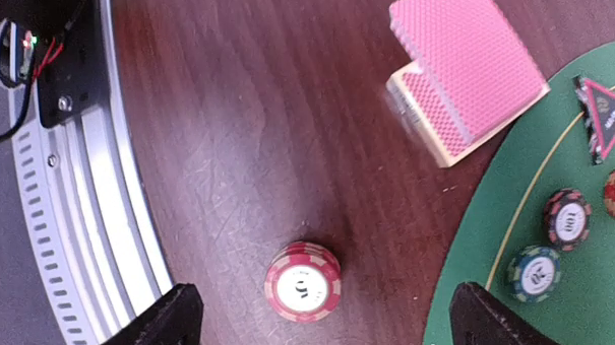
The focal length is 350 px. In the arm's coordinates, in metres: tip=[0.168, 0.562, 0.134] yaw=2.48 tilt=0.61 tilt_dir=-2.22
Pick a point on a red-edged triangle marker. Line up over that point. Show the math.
Red-edged triangle marker: at (608, 111)
Where the gripper would land: (328, 260)
Offset right in the image ≈ 0.214 m
Offset up in the image ≈ 0.080 m
Image right, in the arm's axes = (cos(yaw), sin(yaw)) = (cos(2.48), sin(2.48)) = (-0.789, 0.614)
Image up, in the arm's axes = (-sin(yaw), cos(yaw)) = (-0.614, -0.789)
Move = offset right × image right + offset up × image up = 0.214 × (-0.789, 0.614) + 0.080 × (-0.614, -0.789) = (-0.218, 0.068) m
Goal = tip + move = (0.168, 0.562) + (-0.218, 0.068) = (-0.050, 0.630) m
Distance to move = √((-0.218)² + 0.068²) = 0.228 m
Lined up before the move (within 0.02 m)? 0.228 ≥ 0.02, so no
